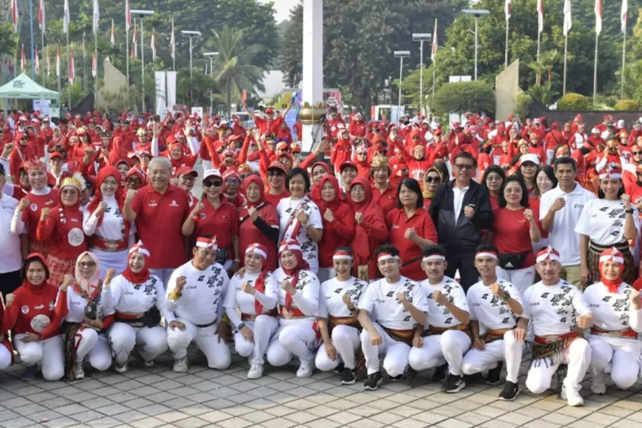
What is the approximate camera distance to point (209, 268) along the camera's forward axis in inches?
289

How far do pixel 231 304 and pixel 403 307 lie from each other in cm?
150

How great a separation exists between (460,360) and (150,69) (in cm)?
5432

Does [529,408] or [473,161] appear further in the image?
[473,161]

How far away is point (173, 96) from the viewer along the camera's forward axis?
40.6m

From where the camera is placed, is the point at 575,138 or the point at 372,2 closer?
the point at 575,138

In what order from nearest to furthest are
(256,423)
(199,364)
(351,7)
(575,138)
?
(256,423) → (199,364) → (575,138) → (351,7)

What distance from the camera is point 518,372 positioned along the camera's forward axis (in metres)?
6.92

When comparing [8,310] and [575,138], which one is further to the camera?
[575,138]

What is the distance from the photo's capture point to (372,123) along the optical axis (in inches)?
1098

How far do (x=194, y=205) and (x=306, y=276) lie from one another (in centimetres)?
135

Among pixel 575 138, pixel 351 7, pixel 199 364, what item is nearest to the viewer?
pixel 199 364

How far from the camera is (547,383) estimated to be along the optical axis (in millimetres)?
6564

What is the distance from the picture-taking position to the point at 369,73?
230ft

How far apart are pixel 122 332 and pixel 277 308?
1297mm

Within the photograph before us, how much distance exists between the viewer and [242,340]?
7.32m

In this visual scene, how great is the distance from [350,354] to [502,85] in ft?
123

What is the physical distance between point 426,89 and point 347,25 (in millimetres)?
17619

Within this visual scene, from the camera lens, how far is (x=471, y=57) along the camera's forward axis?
51.8 meters

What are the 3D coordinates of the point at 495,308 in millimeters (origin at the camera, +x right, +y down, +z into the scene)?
(1346, 731, 6752)

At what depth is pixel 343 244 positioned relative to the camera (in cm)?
765

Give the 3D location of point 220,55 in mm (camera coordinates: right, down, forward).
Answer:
(-8461, -13334, 73397)

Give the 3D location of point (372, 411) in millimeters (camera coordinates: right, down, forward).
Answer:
(368, 1426, 6304)
